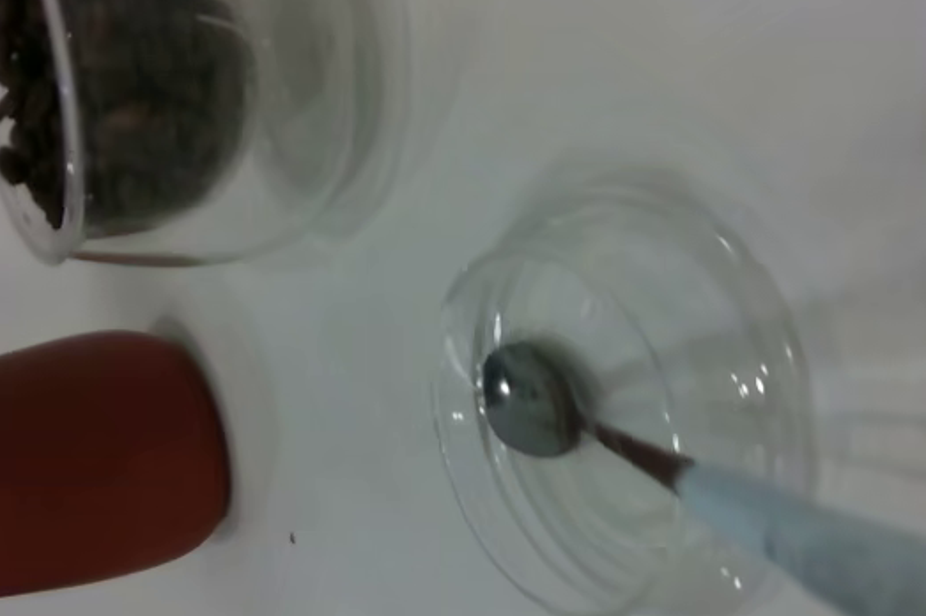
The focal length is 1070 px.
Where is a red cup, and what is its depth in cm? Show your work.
Pixel: (78, 448)
Endpoints: (51, 342), (110, 577)
Span in the image = √((110 - 51)² + (577 - 342)²) = 242 px
Physical span ≈ 8.9 cm
Distance = focal length × physical span / span in the image = 1070 × 8.9 / 242 = 39.4 cm
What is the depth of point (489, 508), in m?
0.27
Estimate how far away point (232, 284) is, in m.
0.37
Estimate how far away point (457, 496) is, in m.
0.28
